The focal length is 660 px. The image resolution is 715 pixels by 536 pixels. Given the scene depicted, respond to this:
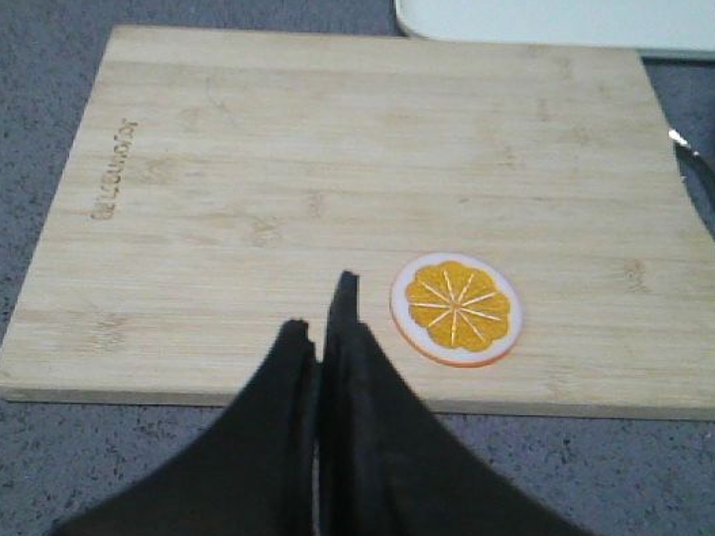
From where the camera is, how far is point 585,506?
0.897 ft

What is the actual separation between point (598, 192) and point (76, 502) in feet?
0.92

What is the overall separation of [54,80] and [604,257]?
331 mm

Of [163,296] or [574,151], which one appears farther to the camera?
[574,151]

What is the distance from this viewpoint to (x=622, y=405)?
0.28m

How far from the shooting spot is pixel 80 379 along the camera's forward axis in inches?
10.65

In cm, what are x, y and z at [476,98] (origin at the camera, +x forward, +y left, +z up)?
(38.7, -7.0, 9.9)

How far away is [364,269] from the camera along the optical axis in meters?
0.31

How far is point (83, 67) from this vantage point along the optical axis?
406mm

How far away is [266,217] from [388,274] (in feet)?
0.22

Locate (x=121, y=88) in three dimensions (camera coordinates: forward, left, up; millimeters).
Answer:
(372, 135, 102)

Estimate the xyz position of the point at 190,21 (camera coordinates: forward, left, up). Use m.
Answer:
(0.440, 0.114, 0.168)

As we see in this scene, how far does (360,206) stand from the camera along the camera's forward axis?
0.33m

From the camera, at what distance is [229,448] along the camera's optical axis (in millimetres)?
78

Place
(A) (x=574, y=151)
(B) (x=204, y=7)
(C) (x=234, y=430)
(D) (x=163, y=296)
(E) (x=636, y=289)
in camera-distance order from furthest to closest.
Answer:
(B) (x=204, y=7)
(A) (x=574, y=151)
(E) (x=636, y=289)
(D) (x=163, y=296)
(C) (x=234, y=430)

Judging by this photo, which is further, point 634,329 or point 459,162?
point 459,162

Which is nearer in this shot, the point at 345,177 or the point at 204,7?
the point at 345,177

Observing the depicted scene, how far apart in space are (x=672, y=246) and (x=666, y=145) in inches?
2.86

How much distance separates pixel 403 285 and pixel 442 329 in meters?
0.03

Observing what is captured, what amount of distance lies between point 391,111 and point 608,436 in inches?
7.86

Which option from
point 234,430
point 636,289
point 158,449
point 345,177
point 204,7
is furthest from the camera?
point 204,7

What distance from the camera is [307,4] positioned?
460 millimetres

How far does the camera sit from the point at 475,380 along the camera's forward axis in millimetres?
283
